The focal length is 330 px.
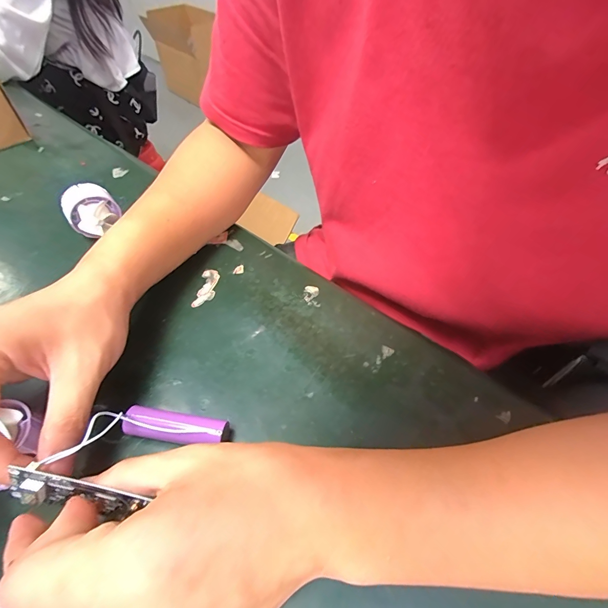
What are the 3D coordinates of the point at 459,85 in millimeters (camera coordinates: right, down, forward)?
(93, -130, 194)

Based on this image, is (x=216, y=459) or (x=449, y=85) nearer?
(x=216, y=459)

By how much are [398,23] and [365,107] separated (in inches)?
1.99

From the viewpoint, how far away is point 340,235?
335mm

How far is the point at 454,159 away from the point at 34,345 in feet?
0.915

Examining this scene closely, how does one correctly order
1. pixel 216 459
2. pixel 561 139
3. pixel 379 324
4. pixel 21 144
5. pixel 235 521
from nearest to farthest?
pixel 235 521 → pixel 216 459 → pixel 561 139 → pixel 379 324 → pixel 21 144

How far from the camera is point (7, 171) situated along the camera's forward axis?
1.366ft

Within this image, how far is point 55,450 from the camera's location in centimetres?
17.2

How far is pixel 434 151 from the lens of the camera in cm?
22.9

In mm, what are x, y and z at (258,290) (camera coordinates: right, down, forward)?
(-42, -12, 298)

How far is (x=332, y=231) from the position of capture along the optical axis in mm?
341

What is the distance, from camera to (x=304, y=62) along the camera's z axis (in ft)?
0.830

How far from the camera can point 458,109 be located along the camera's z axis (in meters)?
0.203

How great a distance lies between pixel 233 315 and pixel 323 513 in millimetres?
176

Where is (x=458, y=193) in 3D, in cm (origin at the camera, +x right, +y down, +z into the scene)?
(11.0, -7.9, 23.1)

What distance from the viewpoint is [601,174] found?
0.169 meters

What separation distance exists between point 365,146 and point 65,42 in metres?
0.879

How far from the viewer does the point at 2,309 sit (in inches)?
6.95

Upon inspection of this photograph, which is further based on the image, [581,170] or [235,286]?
[235,286]

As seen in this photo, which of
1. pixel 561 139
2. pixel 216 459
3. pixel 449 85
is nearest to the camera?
pixel 216 459

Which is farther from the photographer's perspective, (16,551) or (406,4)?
(406,4)

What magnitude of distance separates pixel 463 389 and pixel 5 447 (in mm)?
278

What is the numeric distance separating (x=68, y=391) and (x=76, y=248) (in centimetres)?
22.3
